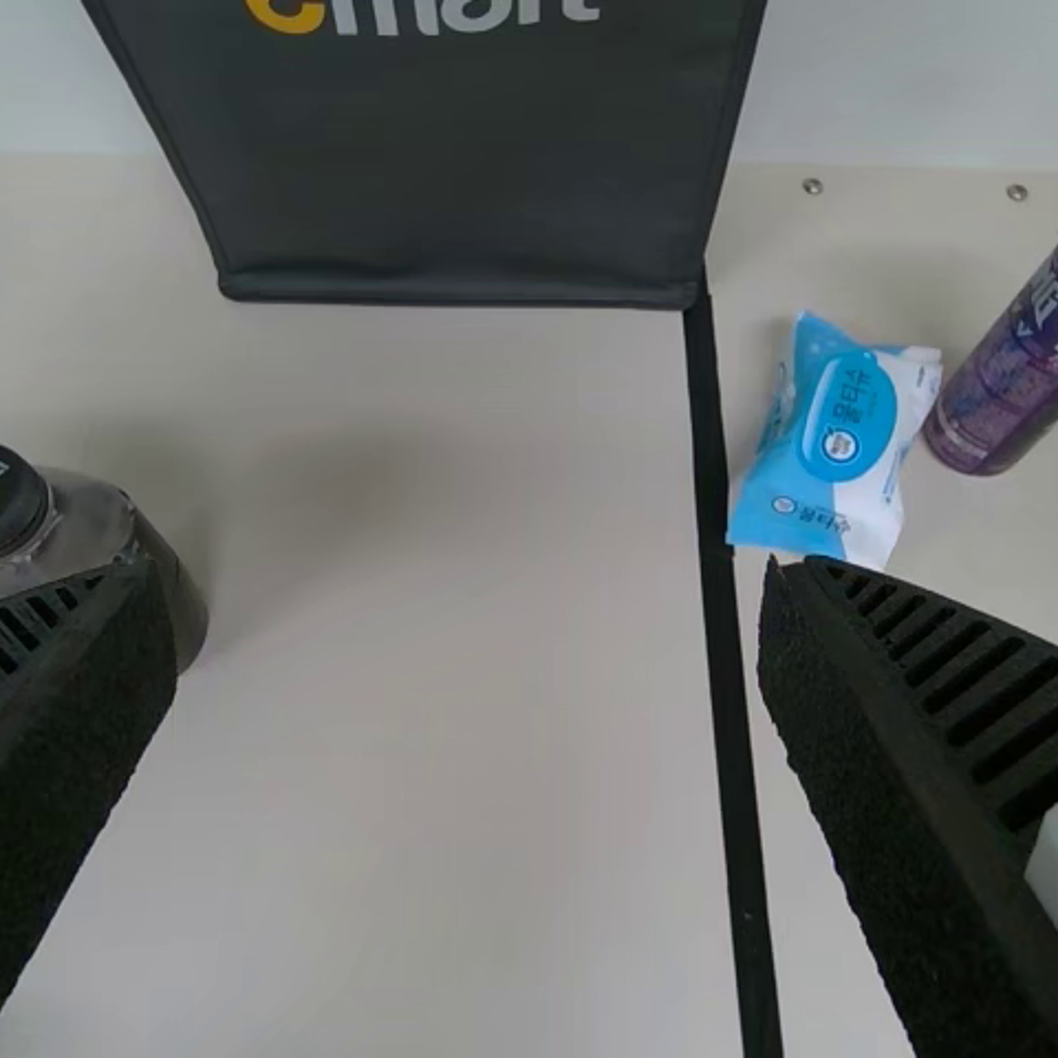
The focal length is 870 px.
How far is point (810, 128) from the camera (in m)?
0.572
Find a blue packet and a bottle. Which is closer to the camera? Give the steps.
Blue packet: pixel (821, 494), depth: about 43.4 cm
Bottle: pixel (18, 527), depth: about 30.3 cm
Comparison: 30.3 < 43.4
Closer: bottle
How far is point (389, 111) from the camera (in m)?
0.412
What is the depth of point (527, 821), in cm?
40.9
